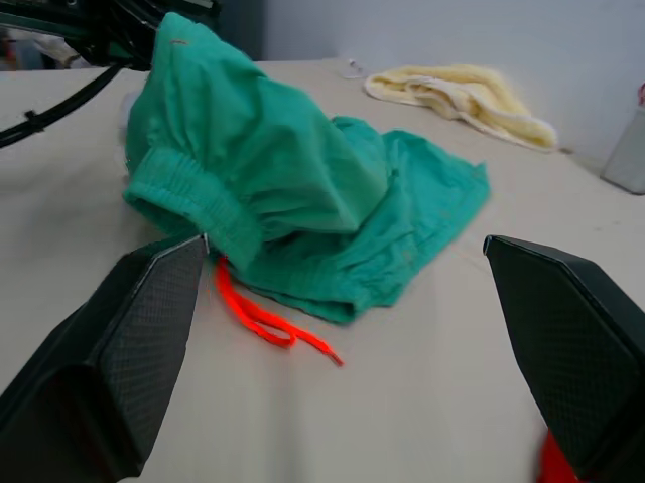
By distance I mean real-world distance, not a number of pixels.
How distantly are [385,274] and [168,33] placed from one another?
0.643 ft

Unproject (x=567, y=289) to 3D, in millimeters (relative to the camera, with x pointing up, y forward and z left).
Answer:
(-9, 70, -43)

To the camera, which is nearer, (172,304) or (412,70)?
(172,304)

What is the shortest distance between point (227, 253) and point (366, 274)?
0.108 meters

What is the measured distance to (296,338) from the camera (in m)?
0.247

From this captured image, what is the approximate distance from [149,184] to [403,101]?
0.637 meters

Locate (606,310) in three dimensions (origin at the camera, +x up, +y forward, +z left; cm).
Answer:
(-1.2, 6.2, -4.5)

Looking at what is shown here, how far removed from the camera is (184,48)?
0.174 m

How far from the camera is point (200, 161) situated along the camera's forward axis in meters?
0.188

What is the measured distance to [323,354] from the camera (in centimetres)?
24.1

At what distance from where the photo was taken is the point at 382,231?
300mm

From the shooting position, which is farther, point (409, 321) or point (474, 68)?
point (474, 68)

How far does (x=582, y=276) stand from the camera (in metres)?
0.069

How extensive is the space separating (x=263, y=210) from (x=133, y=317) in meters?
0.147

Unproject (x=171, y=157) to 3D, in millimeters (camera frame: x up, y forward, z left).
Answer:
(37, 182, 71)

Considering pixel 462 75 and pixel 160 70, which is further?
pixel 462 75

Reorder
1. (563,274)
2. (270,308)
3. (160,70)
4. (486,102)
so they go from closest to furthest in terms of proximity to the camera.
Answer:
(563,274) < (160,70) < (270,308) < (486,102)

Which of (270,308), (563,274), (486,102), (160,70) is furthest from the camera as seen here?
(486,102)

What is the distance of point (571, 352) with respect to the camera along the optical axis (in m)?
0.068

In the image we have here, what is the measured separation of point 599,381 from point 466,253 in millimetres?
305

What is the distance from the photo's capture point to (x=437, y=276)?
31.9 centimetres

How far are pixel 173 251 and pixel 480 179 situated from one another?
45.0 cm

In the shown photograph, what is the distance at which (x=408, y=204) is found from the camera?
0.339m
